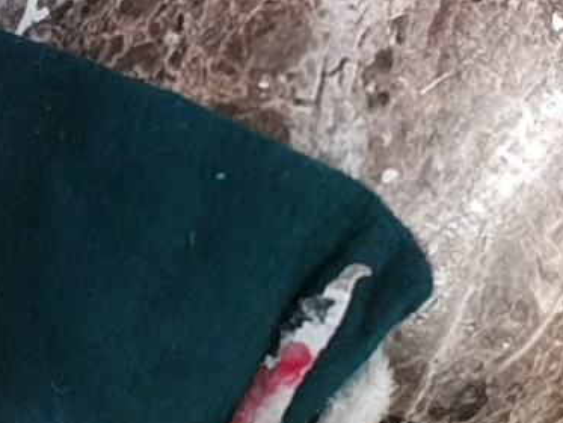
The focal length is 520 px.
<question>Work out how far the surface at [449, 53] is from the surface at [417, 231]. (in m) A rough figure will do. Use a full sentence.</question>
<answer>A straight line from the surface at [449, 53] to the surface at [417, 231] would be 0.03 m long.</answer>
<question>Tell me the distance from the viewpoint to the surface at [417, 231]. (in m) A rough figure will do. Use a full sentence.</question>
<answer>The distance between the lens and the surface at [417, 231] is 0.09 m.</answer>
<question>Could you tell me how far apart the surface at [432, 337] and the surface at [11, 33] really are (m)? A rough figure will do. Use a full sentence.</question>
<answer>The real-world distance between the surface at [432, 337] and the surface at [11, 33] is approximately 0.10 m.</answer>
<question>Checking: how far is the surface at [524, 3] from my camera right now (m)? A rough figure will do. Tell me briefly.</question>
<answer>The surface at [524, 3] is at a depth of 0.09 m.</answer>
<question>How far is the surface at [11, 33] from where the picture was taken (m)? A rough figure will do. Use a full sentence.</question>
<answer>From where the picture was taken, the surface at [11, 33] is about 0.09 m away.</answer>
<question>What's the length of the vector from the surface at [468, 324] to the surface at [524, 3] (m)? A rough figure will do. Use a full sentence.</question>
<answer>The real-world distance between the surface at [468, 324] and the surface at [524, 3] is approximately 0.06 m.</answer>
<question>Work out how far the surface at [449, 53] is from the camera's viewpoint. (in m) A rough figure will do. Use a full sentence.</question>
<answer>The distance between the lens and the surface at [449, 53] is 0.09 m.</answer>
